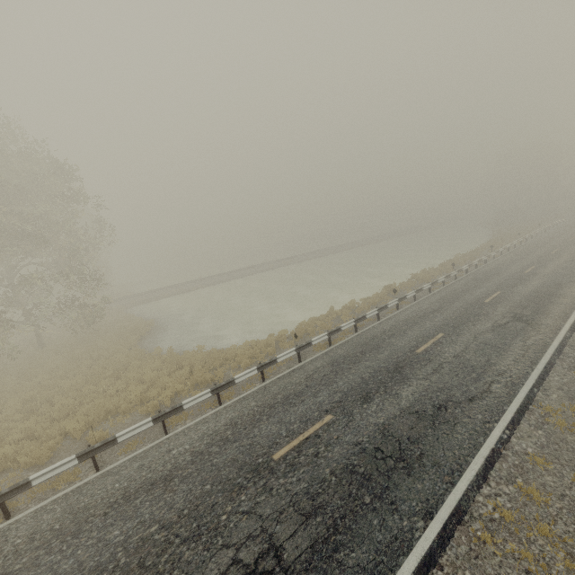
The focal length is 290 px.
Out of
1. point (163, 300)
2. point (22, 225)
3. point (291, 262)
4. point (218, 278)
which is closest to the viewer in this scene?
point (22, 225)

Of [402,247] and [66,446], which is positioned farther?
[402,247]

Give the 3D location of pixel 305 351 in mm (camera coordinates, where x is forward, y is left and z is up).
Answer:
(14422, -879, -3222)

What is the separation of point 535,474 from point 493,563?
2456mm

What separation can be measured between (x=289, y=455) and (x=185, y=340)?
14.3 metres

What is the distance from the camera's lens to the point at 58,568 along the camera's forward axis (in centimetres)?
580

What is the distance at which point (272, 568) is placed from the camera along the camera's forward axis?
17.1 feet

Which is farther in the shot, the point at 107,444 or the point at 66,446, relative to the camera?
the point at 66,446

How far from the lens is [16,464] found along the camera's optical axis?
9.38 m

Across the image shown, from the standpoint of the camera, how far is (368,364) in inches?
458

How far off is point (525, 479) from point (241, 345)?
12.7 meters

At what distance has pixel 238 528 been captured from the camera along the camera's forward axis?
5.98 meters

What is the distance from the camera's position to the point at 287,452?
25.5 ft

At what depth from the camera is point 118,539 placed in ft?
20.3

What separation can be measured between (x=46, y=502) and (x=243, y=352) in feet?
28.1

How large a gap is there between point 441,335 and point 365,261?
31.0m

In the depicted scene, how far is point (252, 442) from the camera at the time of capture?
27.5 ft

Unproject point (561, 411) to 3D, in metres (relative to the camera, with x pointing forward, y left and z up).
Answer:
(7.99, -7.63, -3.43)

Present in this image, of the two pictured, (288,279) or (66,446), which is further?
(288,279)

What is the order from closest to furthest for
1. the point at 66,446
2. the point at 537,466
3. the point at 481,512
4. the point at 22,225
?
the point at 481,512 < the point at 537,466 < the point at 66,446 < the point at 22,225

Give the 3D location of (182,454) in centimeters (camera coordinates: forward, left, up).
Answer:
(845, 307, -490)
